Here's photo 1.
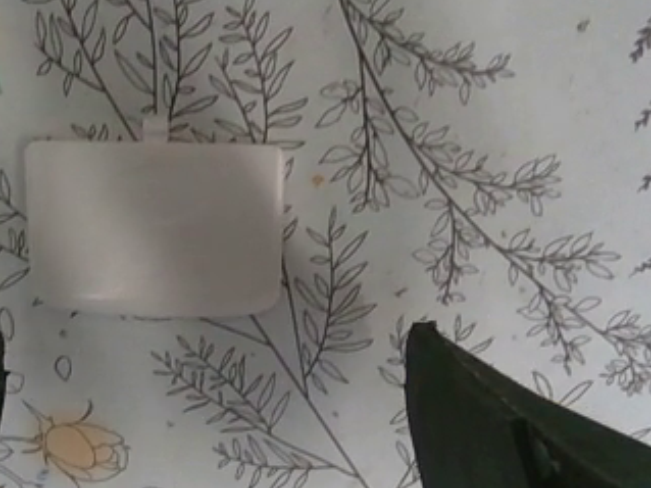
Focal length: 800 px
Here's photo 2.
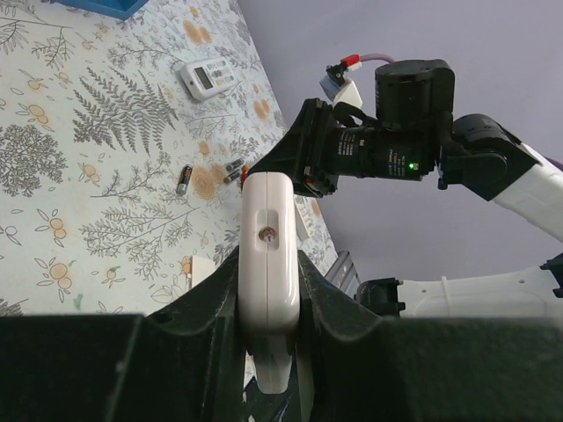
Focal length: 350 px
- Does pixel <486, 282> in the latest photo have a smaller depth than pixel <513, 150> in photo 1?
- no
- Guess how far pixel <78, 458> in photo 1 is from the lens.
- 17.5 centimeters
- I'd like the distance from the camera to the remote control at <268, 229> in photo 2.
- 9.8 centimeters
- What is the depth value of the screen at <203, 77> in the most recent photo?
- 47.7 centimeters
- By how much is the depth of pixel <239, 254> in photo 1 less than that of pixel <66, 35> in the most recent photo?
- 16.4 centimeters
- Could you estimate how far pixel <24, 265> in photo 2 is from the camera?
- 23.3 centimeters
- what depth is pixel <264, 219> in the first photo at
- 15.7 centimeters
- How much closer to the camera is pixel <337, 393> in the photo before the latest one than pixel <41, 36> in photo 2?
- 12.6 centimeters
